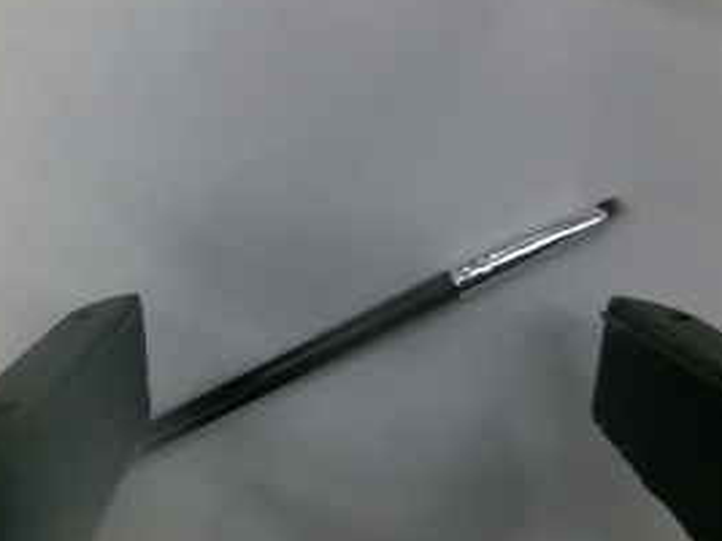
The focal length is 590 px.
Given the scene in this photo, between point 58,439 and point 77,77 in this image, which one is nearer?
point 58,439

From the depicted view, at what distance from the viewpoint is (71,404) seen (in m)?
0.065

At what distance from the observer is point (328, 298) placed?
0.389ft

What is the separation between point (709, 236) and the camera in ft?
0.386

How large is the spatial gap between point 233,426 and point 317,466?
0.063 feet

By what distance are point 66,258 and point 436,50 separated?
86 mm

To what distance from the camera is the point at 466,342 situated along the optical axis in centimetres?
11.9

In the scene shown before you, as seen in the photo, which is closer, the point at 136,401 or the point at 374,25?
the point at 136,401

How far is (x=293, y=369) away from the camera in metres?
0.117

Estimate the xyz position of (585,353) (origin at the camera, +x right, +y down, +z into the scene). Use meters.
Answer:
(0.044, 0.016, 0.118)

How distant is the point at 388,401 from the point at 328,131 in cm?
5.6

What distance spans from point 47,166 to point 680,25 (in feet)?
0.420

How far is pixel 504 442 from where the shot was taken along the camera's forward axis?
0.390 feet

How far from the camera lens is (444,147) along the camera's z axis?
11.8cm

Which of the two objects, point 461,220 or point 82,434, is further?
point 461,220

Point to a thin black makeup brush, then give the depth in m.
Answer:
(382,320), 0.116 m

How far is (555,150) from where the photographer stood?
118mm

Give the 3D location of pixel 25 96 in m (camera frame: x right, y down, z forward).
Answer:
(-0.070, -0.036, 0.118)
